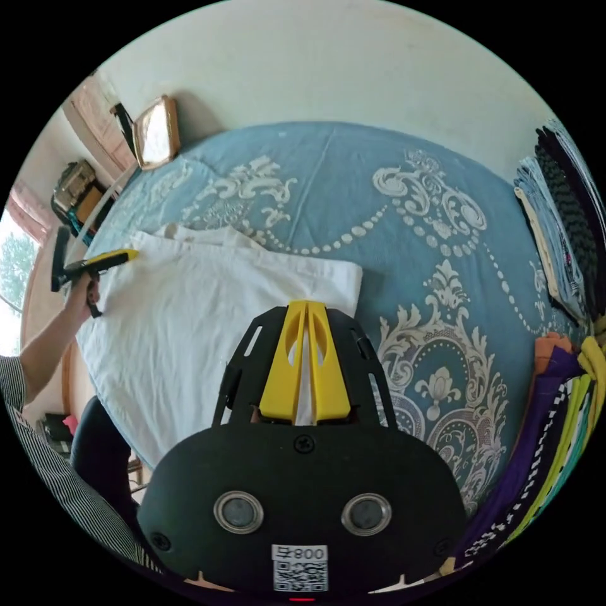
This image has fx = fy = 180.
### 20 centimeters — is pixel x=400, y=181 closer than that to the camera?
No.

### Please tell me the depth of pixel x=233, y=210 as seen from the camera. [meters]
Its depth is about 0.33 meters.

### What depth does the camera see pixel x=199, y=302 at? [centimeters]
The camera is 25 centimeters from pixel x=199, y=302.

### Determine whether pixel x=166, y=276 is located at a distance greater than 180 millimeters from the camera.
Yes.

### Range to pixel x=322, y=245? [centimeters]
I'd estimate 27 centimeters.

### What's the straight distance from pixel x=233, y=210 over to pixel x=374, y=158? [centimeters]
That's roughly 36 centimeters.

